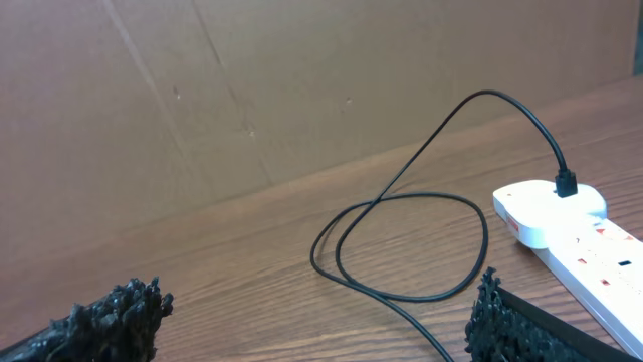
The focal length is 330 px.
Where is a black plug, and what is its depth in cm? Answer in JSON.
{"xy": [566, 179], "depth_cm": 26.8}
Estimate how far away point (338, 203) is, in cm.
50.7
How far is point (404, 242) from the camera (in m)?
0.376
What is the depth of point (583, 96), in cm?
53.2
